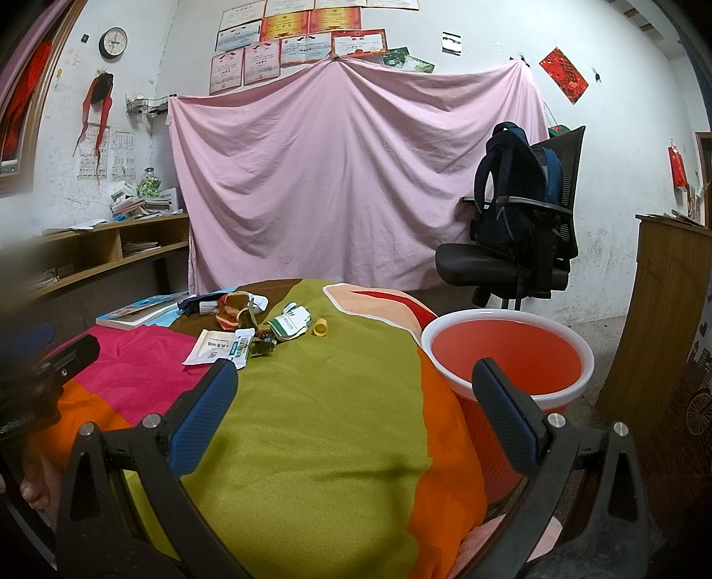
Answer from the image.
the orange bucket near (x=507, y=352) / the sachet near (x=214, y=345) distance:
47.8cm
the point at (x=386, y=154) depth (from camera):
109.7cm
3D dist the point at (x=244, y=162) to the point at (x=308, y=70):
54.8cm
